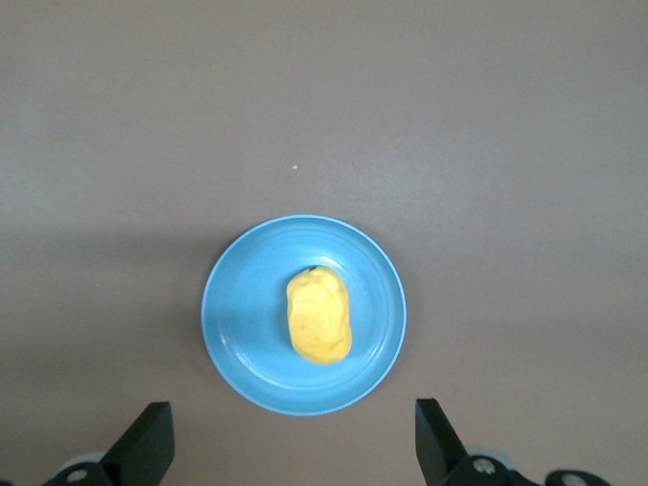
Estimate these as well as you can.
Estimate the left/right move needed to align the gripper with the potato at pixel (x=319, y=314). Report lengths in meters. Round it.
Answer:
My estimate is 0.01 m right.
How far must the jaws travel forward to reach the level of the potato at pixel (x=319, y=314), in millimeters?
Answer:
Approx. 203 mm.
